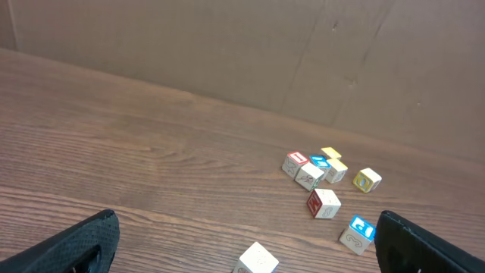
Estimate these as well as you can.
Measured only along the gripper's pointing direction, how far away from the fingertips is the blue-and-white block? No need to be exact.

16 centimeters.

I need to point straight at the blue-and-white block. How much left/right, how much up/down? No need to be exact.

Right by 15 centimeters / down by 17 centimeters.

